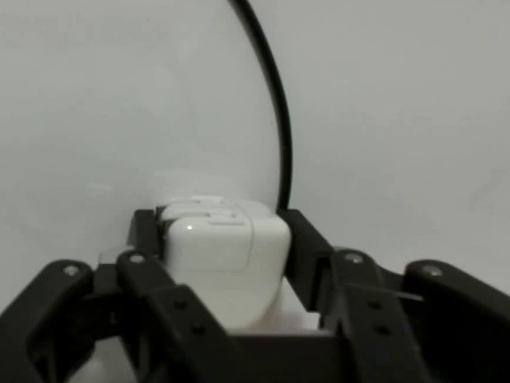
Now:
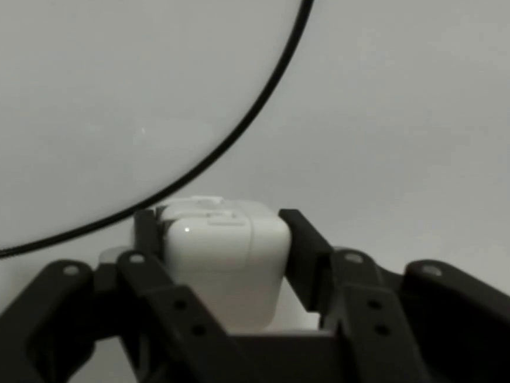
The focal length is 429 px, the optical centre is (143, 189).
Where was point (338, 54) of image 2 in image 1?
hidden
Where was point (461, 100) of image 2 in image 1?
hidden
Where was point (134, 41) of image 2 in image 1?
hidden
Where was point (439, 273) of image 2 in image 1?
on the gripper
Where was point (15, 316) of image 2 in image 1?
on the gripper
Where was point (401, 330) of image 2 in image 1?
on the gripper
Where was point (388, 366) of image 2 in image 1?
on the gripper
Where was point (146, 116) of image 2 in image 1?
hidden
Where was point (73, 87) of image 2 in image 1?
hidden
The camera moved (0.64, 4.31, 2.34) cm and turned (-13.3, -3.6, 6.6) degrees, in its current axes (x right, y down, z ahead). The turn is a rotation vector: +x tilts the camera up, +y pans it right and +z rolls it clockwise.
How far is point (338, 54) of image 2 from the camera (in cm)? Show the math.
In image 1: hidden, so can't triangulate
Estimated depth ≈ 18.0 cm
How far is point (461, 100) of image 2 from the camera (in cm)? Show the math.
In image 1: hidden, so can't triangulate
Estimated depth ≈ 20.4 cm
